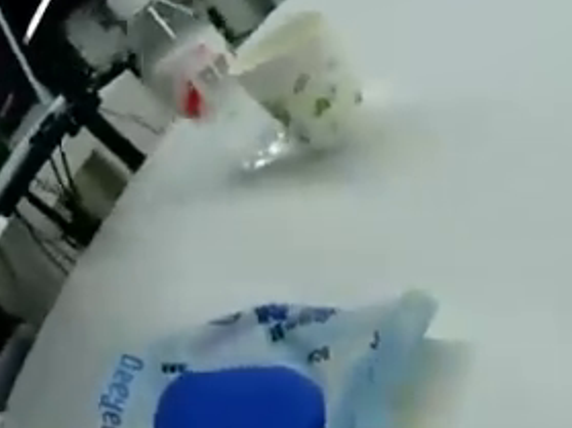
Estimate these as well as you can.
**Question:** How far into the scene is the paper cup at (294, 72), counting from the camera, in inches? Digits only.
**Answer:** 9.6

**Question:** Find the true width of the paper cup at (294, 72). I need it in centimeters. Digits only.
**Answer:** 5.9

